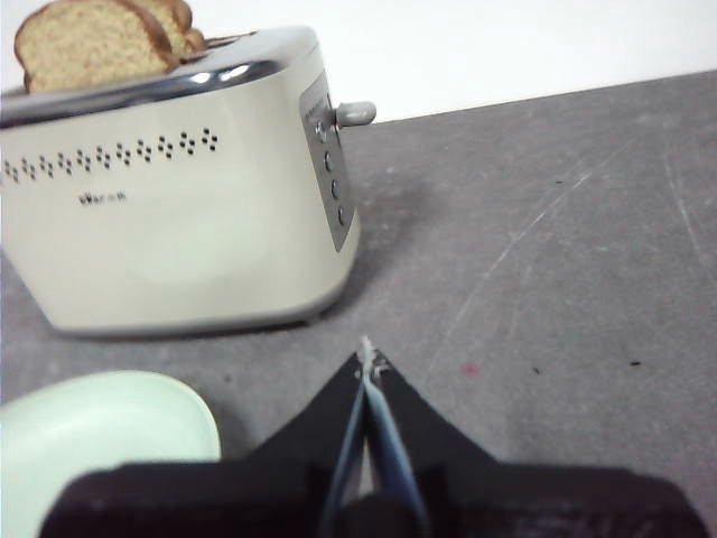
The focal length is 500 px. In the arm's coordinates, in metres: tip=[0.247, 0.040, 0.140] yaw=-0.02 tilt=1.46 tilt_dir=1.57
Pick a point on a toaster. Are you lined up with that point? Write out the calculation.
Toaster: pixel (168, 191)
Where the gripper would land if lowered vertically: below the image
Error right in the image ≈ -0.119 m
Error up in the image ≈ 0.180 m
Image right, in the arm's axes = (cos(yaw), sin(yaw)) = (cos(-0.02), sin(-0.02)) = (1.000, -0.020)
Image up, in the arm's axes = (-sin(yaw), cos(yaw)) = (0.020, 1.000)
Move = error right × image right + error up × image up = -0.119 × (1.000, -0.020) + 0.180 × (0.020, 1.000) = (-0.115, 0.182) m
Target = tip + move = (0.247, 0.040) + (-0.115, 0.182) = (0.132, 0.222) m
Length of the move = √((-0.115)² + 0.182²) = 0.215 m
Lined up (within 0.02 m)? 0.215 ≥ 0.02, so no
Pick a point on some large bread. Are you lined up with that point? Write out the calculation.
Large bread: pixel (87, 45)
Where the gripper would land if lowered vertically: below the image
Error right in the image ≈ -0.163 m
Error up in the image ≈ 0.239 m
Image right, in the arm's axes = (cos(yaw), sin(yaw)) = (cos(-0.02), sin(-0.02)) = (1.000, -0.020)
Image up, in the arm's axes = (-sin(yaw), cos(yaw)) = (0.020, 1.000)
Move = error right × image right + error up × image up = -0.163 × (1.000, -0.020) + 0.239 × (0.020, 1.000) = (-0.158, 0.242) m
Target = tip + move = (0.247, 0.040) + (-0.158, 0.242) = (0.089, 0.282) m
Length of the move = √((-0.158)² + 0.242²) = 0.289 m
Lined up (within 0.02 m)? 0.289 ≥ 0.02, so no
